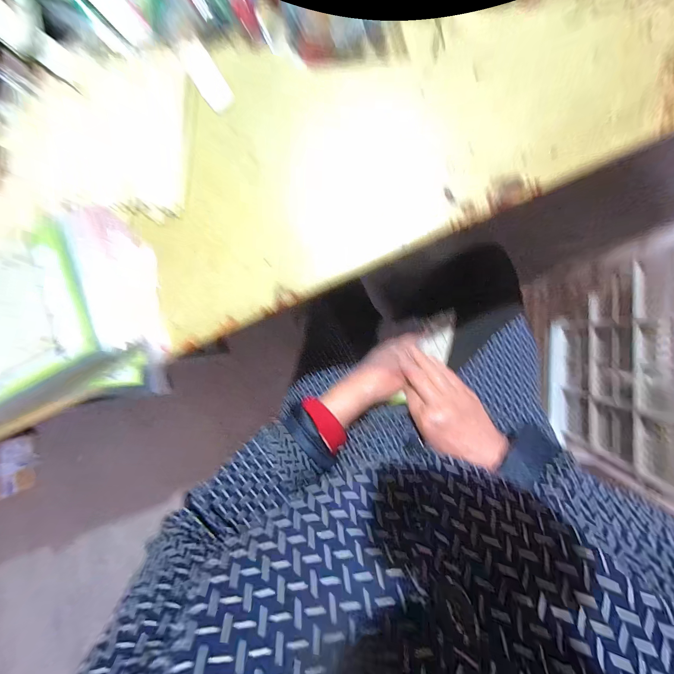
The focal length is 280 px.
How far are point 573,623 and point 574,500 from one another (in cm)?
14.3

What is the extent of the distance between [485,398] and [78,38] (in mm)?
636

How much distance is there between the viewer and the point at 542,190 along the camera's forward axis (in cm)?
23.8

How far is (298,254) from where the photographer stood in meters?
0.29

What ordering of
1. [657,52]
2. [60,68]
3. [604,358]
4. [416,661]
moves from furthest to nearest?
[604,358]
[60,68]
[657,52]
[416,661]

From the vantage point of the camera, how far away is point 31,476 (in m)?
1.12

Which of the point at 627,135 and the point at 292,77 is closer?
the point at 627,135

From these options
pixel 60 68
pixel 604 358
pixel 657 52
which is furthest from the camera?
pixel 604 358

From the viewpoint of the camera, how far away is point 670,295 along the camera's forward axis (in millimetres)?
369

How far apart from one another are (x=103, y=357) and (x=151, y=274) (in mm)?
95

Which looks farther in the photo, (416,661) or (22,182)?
(22,182)

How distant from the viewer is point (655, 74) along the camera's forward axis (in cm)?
22.2

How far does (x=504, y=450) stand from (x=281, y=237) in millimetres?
308

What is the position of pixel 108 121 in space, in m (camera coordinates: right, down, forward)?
(-0.258, -0.242, 0.320)

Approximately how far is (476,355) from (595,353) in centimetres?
27.6

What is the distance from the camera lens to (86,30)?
305 mm

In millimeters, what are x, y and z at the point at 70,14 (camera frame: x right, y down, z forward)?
(-282, -341, 301)

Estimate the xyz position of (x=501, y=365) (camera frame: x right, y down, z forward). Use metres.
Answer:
(0.233, 0.040, 0.403)

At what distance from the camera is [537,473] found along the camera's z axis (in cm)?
26.1

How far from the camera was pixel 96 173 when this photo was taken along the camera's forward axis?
315 mm

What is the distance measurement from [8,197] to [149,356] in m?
0.24

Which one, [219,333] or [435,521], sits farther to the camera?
[219,333]

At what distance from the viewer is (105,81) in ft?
1.04
